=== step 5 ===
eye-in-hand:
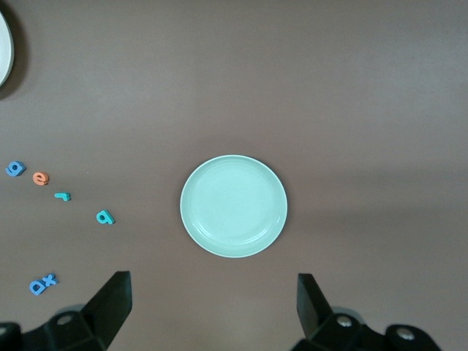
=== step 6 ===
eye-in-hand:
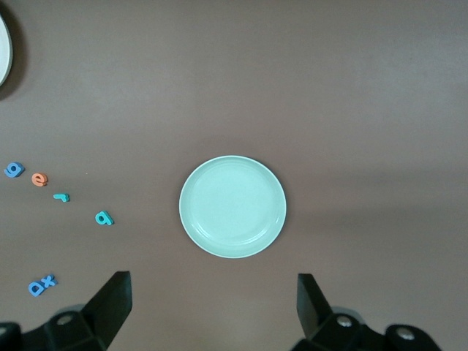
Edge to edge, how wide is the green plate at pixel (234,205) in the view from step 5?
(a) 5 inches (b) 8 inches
b
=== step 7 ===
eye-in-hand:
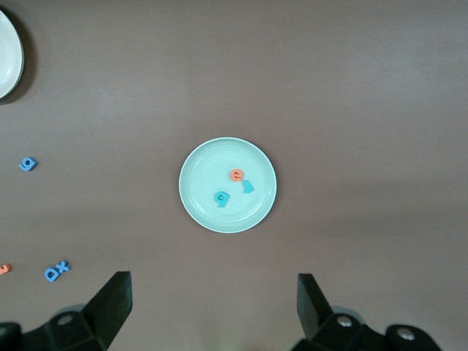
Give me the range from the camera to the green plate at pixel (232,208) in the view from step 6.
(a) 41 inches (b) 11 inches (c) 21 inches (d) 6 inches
c
